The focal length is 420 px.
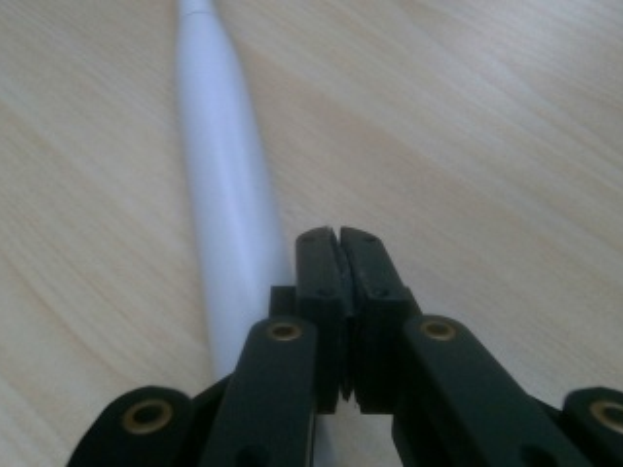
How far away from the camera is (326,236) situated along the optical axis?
10.3 cm

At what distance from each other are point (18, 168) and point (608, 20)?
0.24 m

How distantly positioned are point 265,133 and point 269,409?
0.12 metres

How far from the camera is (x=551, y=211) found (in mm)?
147

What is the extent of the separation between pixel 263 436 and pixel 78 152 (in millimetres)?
135

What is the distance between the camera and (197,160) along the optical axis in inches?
5.39

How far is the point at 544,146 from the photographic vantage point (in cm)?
15.7

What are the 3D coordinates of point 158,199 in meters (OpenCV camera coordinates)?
(-0.052, -0.012, 0.142)

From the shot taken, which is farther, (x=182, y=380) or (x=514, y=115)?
(x=514, y=115)

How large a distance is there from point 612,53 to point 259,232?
16.9 cm

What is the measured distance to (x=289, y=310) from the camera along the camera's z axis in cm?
8.3

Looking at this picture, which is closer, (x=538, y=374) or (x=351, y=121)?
(x=538, y=374)

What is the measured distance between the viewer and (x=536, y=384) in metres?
0.12

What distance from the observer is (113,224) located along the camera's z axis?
13.8cm

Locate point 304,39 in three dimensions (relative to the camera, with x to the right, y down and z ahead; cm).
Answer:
(-0.3, -7.9, 17.2)

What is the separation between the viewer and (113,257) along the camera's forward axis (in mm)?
133

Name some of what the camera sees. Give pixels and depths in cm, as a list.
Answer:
- white electric toothbrush [224,195]: 12.3 cm

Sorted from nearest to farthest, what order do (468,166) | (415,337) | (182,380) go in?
(415,337), (182,380), (468,166)
